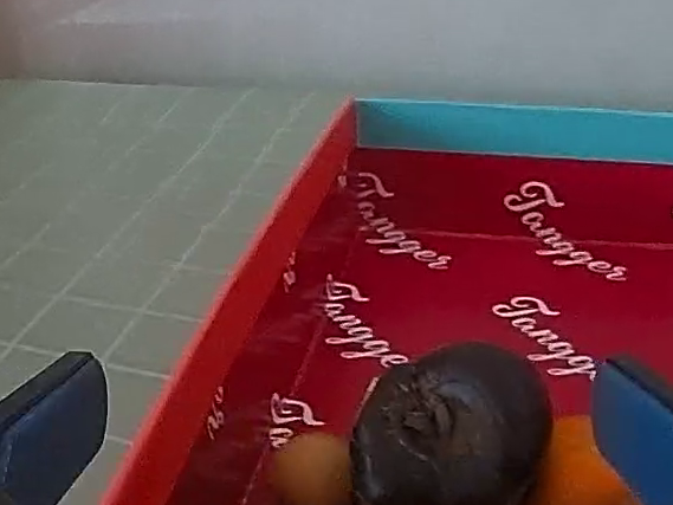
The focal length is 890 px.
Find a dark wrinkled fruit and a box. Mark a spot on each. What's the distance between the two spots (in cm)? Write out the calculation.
Dark wrinkled fruit: at (454, 428), depth ≈ 19.1 cm
Box: at (573, 241), depth ≈ 35.3 cm
Difference across the image ≈ 7.1 cm
Depth difference = 35.3 − 19.1 = 16.2 cm
Distance = √(difference across the image² + depth difference²) = √(7.1² + 16.2²) = 17.7 cm
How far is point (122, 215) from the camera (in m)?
0.394
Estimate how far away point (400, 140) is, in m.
0.356
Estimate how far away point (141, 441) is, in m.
0.175
